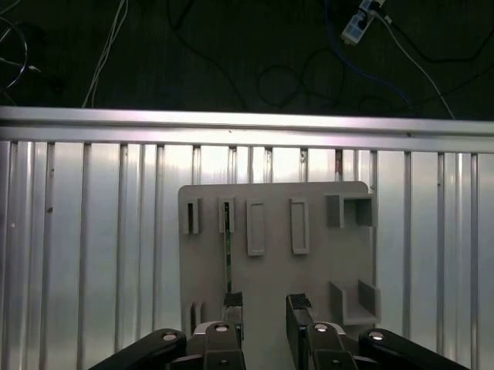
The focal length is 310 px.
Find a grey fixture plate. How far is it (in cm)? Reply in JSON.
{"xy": [297, 243], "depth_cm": 32.2}
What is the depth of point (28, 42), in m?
1.152
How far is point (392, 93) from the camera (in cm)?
121.1
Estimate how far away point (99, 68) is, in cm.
117.2
